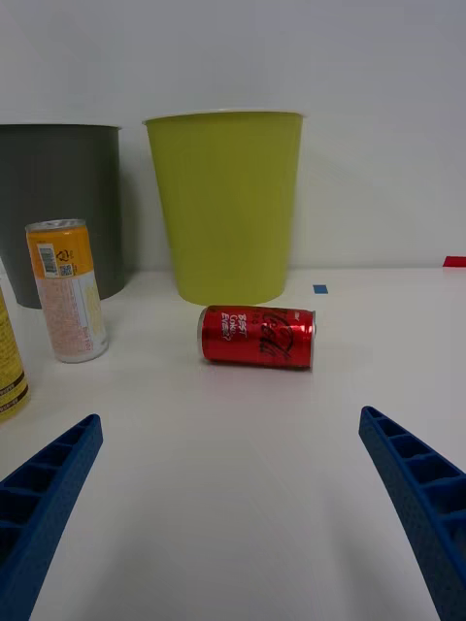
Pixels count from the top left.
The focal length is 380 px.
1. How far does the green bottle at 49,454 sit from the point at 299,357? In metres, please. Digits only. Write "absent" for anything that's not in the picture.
absent
2. Point to the red can, then give the depth in metres. Write "absent" for anything that's not in the picture.
256,337, 0.336 m
3. distance from camera to the point at 352,115? In metres, please. Digits only.
0.563
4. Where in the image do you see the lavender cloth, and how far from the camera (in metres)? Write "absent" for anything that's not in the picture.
absent
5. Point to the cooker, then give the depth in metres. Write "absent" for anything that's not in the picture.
absent
